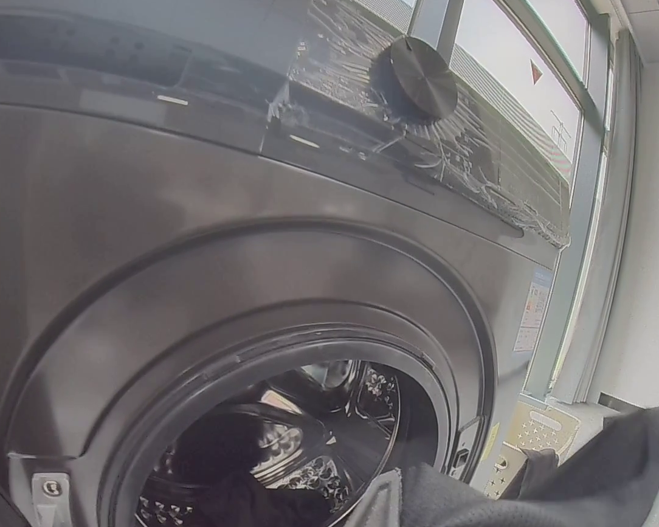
Distance from camera to the spot at (626, 165) minus distance to the spot at (148, 81): what is it? Roughly is fine. Reply in plain English.
The spot at (626, 165) is more remote from the camera than the spot at (148, 81) by 1353 mm.
What's the as-the-crow-flies distance from the spot at (140, 361) to the spot at (467, 200)? Roughly is fine. Reply in plain English.
A string stretched from the spot at (140, 361) to the spot at (467, 200) would measure 244 mm.
How far is the spot at (190, 101) located from the spot at (265, 308)? Roughly is fine. Reply in plain English.
As the crow flies, the spot at (190, 101) to the spot at (265, 308) is 115 mm.
Depth check: which is nearer the camera, the spot at (140, 361) or the spot at (498, 258)? Reply in plain English.
Between the spot at (140, 361) and the spot at (498, 258), the one that comes first in depth is the spot at (140, 361).
